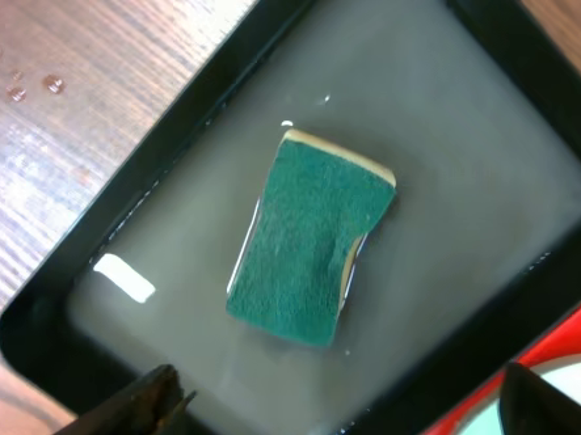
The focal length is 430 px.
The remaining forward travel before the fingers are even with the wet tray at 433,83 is 14.3 cm.
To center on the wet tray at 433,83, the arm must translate right.
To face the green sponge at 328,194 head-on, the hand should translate 0.5 cm to the left and 0.7 cm up.
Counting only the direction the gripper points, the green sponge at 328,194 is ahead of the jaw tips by 10.4 cm.
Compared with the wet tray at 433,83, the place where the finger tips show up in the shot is lower.
